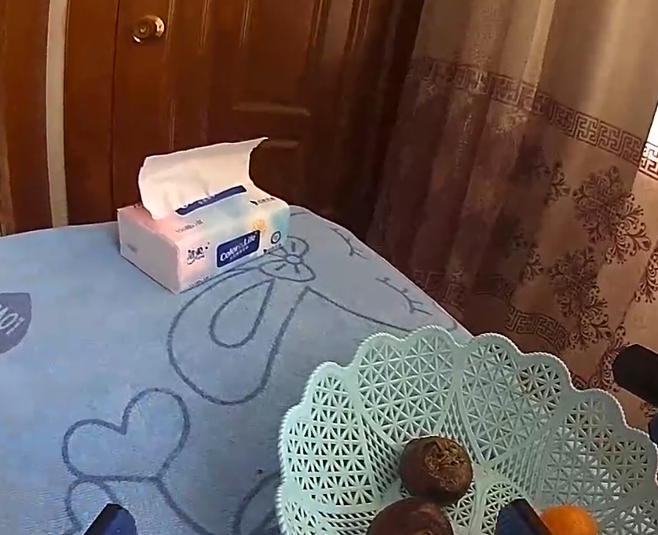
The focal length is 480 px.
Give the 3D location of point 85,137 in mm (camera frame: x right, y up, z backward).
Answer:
(-584, 346, -1058)

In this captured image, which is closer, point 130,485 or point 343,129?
point 130,485

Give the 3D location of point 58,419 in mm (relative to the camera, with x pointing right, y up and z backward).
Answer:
(-156, -80, -236)

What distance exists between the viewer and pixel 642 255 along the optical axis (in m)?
0.615

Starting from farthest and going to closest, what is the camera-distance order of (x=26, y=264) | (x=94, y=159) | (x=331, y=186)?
(x=331, y=186)
(x=94, y=159)
(x=26, y=264)

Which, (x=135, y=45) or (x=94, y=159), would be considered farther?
(x=94, y=159)

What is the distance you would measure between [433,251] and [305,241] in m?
0.507

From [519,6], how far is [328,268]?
0.621 m

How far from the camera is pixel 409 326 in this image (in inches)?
14.75

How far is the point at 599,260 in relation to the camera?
0.775 meters

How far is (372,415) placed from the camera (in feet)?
0.834

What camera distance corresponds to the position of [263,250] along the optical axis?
43.2 centimetres

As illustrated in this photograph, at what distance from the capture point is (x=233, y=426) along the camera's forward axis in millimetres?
258

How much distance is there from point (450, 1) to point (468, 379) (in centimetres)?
82.6

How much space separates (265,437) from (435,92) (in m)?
0.810

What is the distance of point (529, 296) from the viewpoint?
2.885 ft

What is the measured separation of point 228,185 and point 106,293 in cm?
14.3

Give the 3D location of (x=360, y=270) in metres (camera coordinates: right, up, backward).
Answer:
(0.028, -0.003, -0.446)

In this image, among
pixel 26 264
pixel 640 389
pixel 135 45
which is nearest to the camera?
pixel 640 389

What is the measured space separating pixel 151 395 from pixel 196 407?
0.030 meters

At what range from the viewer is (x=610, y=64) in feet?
2.194

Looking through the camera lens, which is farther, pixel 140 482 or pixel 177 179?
pixel 177 179

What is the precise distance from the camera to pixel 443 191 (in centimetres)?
88.3
